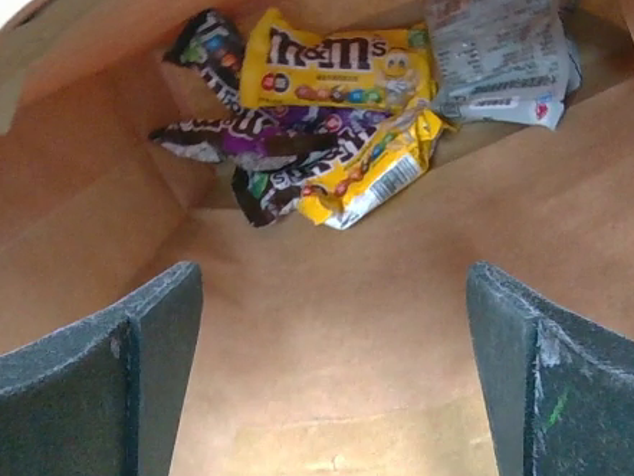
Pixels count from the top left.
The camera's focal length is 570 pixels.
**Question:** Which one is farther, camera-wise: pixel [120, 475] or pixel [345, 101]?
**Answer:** pixel [345, 101]

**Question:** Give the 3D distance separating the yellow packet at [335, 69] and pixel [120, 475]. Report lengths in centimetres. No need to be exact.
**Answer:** 30

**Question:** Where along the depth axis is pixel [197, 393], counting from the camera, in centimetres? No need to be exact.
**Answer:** 28

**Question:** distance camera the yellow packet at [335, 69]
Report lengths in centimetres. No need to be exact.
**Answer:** 35

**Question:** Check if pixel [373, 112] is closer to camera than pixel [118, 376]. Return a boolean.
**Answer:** false

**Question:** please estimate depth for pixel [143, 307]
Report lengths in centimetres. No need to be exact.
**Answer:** 11

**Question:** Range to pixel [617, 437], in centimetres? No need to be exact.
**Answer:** 7

